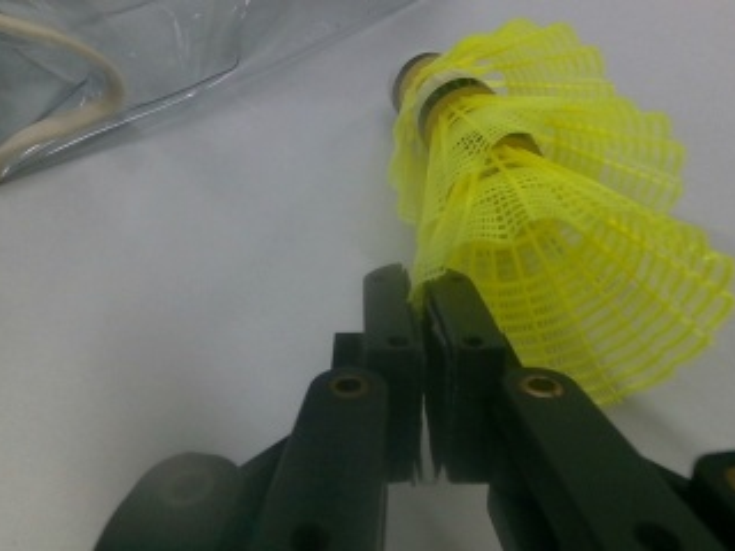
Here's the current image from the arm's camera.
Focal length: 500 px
[request] How far apart, point to point, are the spot at pixel (570,506) and the spot at pixel (621,274)?
(A) 0.148 m
(B) 0.084 m
[reply] B
[request] please estimate depth for the spot at pixel (531,253)
(A) 0.124 m
(B) 0.255 m
[reply] A
[request] Between the spot at pixel (651,334) and the spot at pixel (511,357), which is at greater depth?
(A) the spot at pixel (511,357)
(B) the spot at pixel (651,334)
[reply] B
[request] At what distance from the camera does the spot at pixel (570,506) appear?
(A) 0.049 m
(B) 0.029 m
[reply] A
